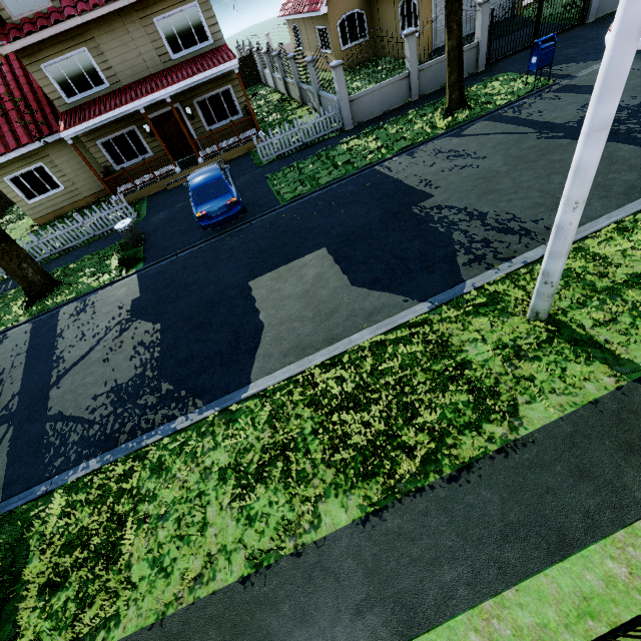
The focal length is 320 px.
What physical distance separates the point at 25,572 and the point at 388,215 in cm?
1051

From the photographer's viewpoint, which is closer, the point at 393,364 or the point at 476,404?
the point at 476,404

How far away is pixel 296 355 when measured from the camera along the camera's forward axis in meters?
6.74

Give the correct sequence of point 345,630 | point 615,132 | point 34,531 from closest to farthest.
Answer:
1. point 345,630
2. point 34,531
3. point 615,132

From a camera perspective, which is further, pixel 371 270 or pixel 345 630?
pixel 371 270

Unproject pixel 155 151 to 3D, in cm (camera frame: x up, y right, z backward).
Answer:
(860, -839, -1633)

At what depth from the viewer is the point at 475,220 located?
315 inches

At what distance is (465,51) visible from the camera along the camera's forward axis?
1411 centimetres

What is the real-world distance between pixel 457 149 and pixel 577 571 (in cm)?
1122

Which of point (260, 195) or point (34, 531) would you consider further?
point (260, 195)

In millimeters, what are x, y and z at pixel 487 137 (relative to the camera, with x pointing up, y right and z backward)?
(6082, 5549, -10664)

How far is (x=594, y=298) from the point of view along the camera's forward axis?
559 centimetres

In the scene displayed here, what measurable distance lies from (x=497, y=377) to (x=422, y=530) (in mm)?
2580

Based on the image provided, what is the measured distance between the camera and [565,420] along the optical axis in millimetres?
4445

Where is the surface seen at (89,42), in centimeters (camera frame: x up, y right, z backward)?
(1148, -954, -1324)

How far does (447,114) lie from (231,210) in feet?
30.5

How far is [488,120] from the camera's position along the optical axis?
11.5 meters

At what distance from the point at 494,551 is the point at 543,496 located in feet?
3.02

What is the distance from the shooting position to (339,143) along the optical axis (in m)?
13.6

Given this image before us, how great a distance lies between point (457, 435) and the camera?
4723 millimetres

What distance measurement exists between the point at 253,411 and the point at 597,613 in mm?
5112

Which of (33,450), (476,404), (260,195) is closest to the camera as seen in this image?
(476,404)

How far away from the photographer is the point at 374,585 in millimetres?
3848
